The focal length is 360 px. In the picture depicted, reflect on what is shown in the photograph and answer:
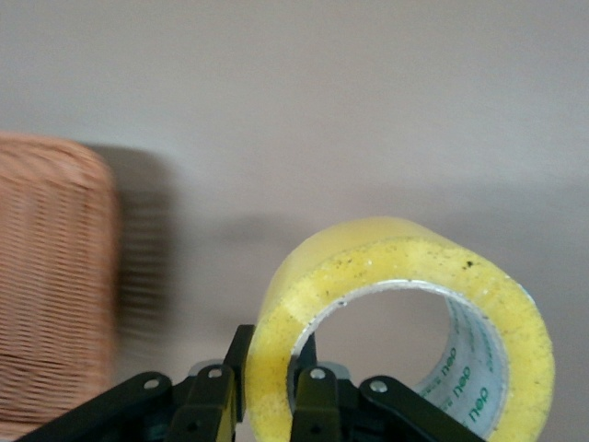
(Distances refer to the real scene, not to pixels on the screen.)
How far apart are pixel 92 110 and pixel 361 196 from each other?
249 millimetres

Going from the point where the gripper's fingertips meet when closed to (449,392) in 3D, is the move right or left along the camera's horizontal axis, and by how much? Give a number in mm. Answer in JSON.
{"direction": "right", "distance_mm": 78}

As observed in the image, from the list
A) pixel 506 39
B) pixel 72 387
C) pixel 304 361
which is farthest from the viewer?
pixel 72 387

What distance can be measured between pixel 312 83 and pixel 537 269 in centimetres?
25.8

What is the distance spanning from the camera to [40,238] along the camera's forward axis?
325 mm

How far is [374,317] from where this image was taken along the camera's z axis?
1.073 ft

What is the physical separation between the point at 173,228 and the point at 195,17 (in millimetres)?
182

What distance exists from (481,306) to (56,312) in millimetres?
363

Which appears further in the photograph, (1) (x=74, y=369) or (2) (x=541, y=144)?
(1) (x=74, y=369)

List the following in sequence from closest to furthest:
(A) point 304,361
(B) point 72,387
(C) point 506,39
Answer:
(A) point 304,361 < (C) point 506,39 < (B) point 72,387

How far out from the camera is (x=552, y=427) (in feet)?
1.090

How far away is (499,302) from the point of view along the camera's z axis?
11.4cm

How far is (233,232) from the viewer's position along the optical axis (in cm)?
32.2

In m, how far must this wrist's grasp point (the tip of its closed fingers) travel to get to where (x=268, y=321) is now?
0.052

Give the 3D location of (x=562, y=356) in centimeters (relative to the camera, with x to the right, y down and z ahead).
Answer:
(24.3, 12.1, 32.4)

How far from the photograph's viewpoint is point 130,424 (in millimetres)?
99

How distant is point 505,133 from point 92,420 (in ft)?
1.109

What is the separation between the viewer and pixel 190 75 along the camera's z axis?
306mm

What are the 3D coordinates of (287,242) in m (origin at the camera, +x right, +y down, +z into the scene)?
(-0.009, 0.016, 0.321)

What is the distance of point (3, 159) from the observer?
28.5 cm

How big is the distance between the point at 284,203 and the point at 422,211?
0.399 feet

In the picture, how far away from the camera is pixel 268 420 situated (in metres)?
0.127

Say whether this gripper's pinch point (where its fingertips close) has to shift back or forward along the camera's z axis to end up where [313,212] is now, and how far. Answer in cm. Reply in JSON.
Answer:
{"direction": "forward", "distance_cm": 15.3}

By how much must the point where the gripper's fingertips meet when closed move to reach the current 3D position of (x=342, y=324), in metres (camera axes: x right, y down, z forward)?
(0.052, 0.030, 0.165)

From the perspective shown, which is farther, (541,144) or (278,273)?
(541,144)

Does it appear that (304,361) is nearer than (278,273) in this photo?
Yes

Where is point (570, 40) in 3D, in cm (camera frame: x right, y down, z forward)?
(22.4, -15.1, 29.1)
